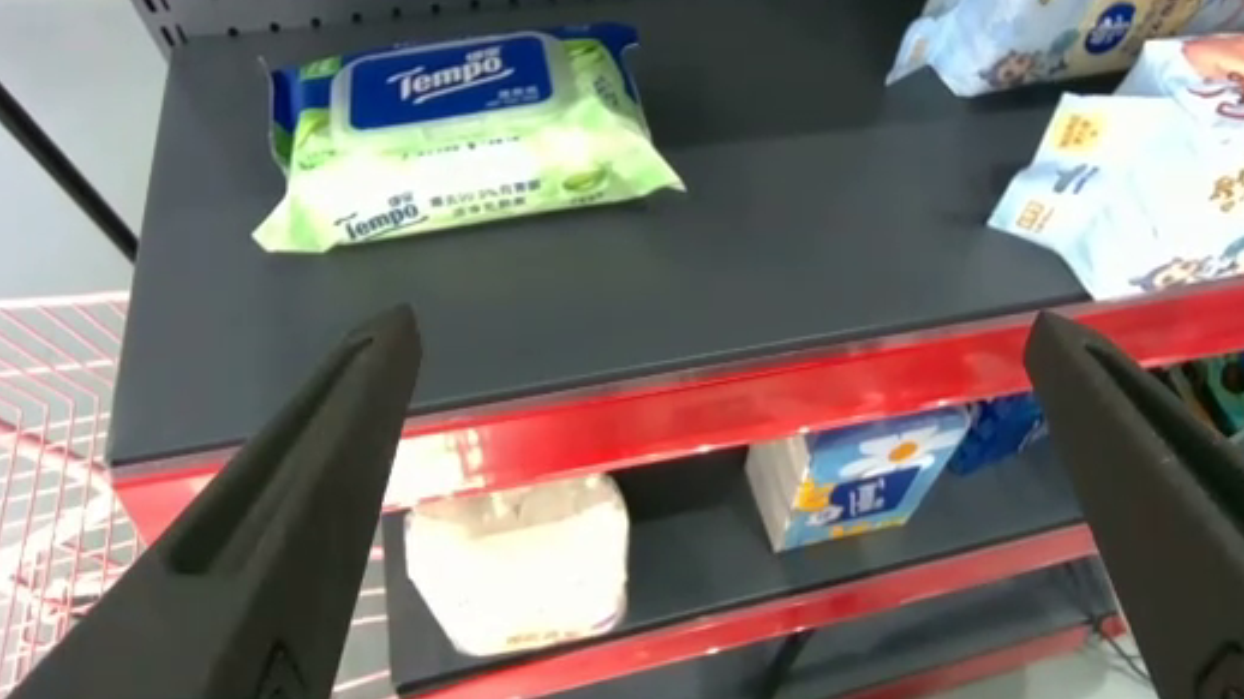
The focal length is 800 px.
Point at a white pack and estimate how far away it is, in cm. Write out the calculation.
Location: (512, 563)
Opposite edges: (413, 585), (627, 552)
Size in pixels = √((627 - 413)² + (585 - 552)²) = 217 px
Actual size ≈ 16.0 cm
Distance from the camera = focal length × actual size / size in pixels = 800 × 16.0 / 217 = 59.0 cm
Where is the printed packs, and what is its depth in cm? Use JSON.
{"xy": [1211, 154], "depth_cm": 32.3}
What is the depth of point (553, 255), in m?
0.40
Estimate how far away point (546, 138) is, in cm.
37.3
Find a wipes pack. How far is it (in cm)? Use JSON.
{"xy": [459, 130], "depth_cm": 37.0}
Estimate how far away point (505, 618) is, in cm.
63.9
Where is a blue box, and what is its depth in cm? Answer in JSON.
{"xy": [865, 467], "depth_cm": 63.0}
